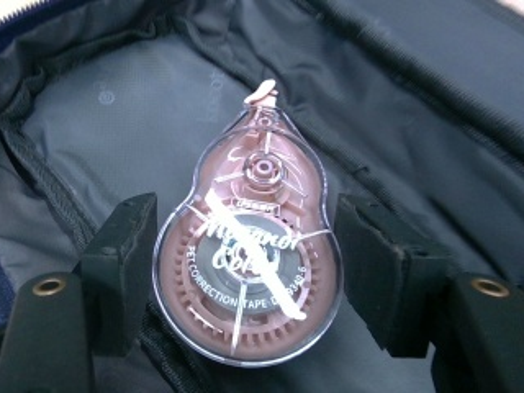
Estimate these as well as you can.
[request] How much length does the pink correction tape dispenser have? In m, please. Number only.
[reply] 0.060
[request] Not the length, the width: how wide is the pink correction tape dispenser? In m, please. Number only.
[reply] 0.043
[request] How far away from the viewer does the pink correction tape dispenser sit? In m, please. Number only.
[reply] 0.080
